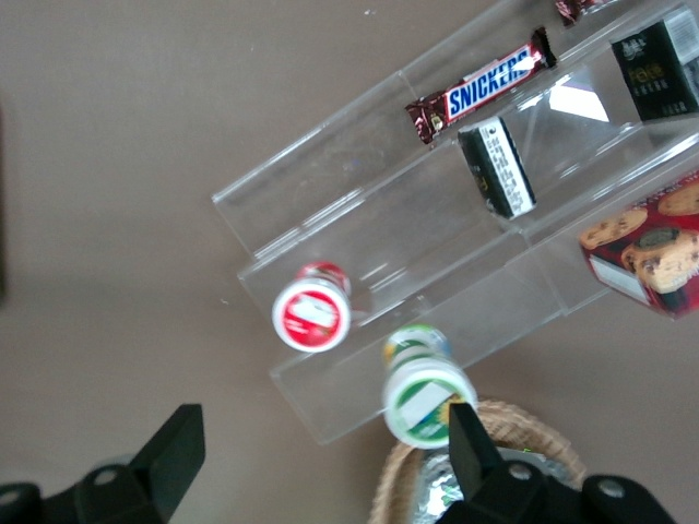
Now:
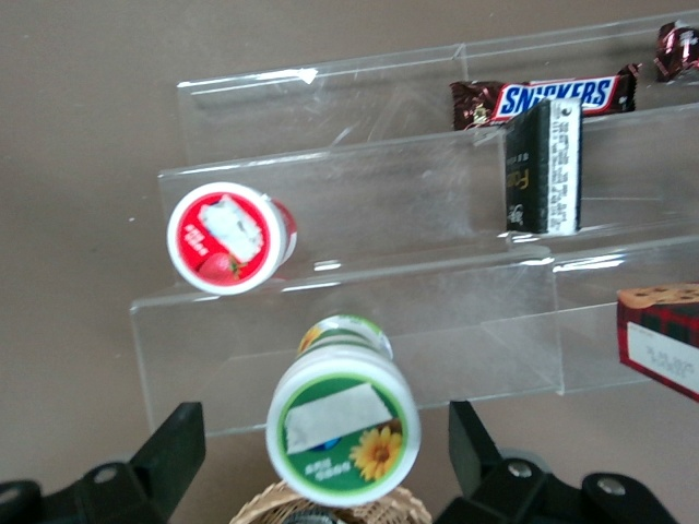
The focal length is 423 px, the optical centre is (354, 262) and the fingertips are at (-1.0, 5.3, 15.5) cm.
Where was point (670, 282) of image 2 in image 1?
[612, 210]
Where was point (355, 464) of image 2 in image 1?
[441, 423]
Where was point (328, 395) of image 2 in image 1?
[414, 395]
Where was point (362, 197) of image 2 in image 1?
[379, 231]
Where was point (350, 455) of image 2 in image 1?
[437, 420]
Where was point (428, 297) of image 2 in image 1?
[452, 293]
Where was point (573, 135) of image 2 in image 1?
[504, 143]
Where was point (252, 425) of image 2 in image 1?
[376, 413]
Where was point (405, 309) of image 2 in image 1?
[441, 306]
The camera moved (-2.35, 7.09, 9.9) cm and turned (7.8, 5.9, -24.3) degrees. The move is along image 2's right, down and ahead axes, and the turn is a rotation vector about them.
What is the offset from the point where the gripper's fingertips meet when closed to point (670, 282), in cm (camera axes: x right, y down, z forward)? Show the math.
Match in image 1: (612, 210)
Lens distortion: small
Corrected for the turn = (612, 210) rotated by (-7.8, -5.9, 24.3) degrees = (546, 364)
Disparity in x = 546 − 670 = -124 px
Pixels from centre = 546 − 354 = 192 px
Depth = (focal length × move right − pixels from centre × move ahead) / disparity = (423 × (-2.35) − 192 × 9.9) / (-124) = (-994.05 − 1900.8) / (-124) = -2894.85 / (-124) = 23.3 cm
Right of the camera ≈ 17.6 cm
Down from the camera ≈ 1.1 cm
From the fingertips = (right, down, depth) − fingertips = (17.6, 1.1, 23.3) − (-1.0, 5.3, 15.5) = (18.6, -4.2, 7.8) cm
Between the fingers? no
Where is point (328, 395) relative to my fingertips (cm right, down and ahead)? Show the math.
Match in image 1: (414, 395)
Lens distortion: small
Corrected for the turn = (414, 395) rotated by (-7.8, -5.9, 24.3) degrees = (298, 464)
Disparity in y = 464 − 395 = 69 px
Pixels from centre = 464 − 262 = 202 px
Depth = (focal length × move down − pixels from centre × move ahead) / disparity = (423 × 7.09 − 202 × 9.9) / 69 = (2999.07 − 1999.8) / 69 = 999.27 / 69 = 14.5 cm
Right of the camera = (x − centre x) × depth / focal length = (328 − 354) × 14.5 / 423 = -0.9 cm
Down from the camera = (y − centre y) × depth / focal length = (395 − 262) × 14.5 / 423 = 4.6 cm
From the fingertips = (right, down, depth) − fingertips = (-0.9, 4.6, 14.5) − (-1.0, 5.3, 15.5) = (0.1, -0.7, -1.0) cm
Between the fingers? yes
